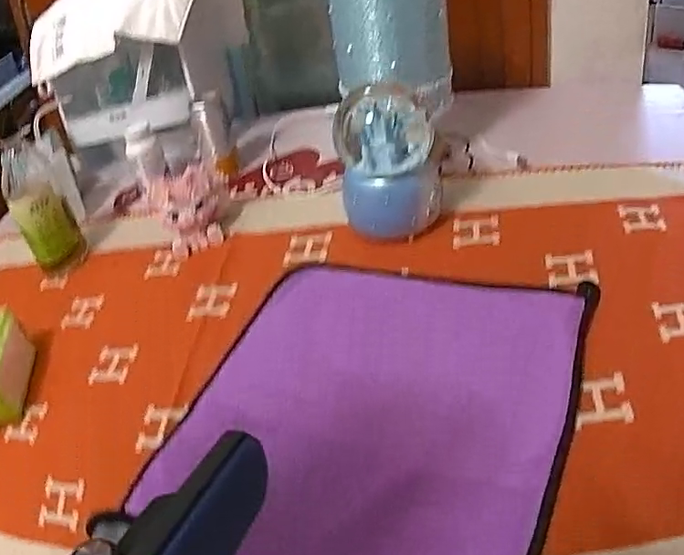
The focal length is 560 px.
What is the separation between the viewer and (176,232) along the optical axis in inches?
26.18

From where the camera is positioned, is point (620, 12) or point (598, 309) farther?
point (620, 12)

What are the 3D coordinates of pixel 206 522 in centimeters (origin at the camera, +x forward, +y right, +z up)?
(9.5, -2.7, -4.4)

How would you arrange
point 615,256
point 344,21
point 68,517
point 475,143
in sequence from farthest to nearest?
1. point 475,143
2. point 344,21
3. point 615,256
4. point 68,517

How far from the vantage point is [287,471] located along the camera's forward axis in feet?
1.26

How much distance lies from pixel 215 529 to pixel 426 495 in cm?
27.7

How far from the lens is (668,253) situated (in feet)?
1.52

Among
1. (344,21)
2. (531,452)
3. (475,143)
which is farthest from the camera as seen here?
(475,143)

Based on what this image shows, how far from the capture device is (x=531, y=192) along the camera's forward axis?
579 mm

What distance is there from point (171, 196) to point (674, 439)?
1.745 ft

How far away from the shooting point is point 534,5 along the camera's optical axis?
2.373 ft

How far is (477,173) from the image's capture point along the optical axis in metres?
0.63

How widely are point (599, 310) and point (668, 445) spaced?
14.1 cm

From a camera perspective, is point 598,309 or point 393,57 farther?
point 393,57

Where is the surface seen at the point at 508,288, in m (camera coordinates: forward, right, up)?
(0.466, 0.143, -0.010)

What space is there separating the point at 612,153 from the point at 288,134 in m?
0.46

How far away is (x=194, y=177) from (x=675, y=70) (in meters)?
2.91

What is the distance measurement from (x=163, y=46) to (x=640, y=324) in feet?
2.23

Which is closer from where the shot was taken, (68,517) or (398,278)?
(68,517)

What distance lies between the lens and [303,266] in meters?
0.55

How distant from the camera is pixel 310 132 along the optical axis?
0.80 metres

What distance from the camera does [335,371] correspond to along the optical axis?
44.4cm

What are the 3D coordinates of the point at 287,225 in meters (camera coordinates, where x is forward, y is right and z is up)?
(0.627, -0.063, 0.058)
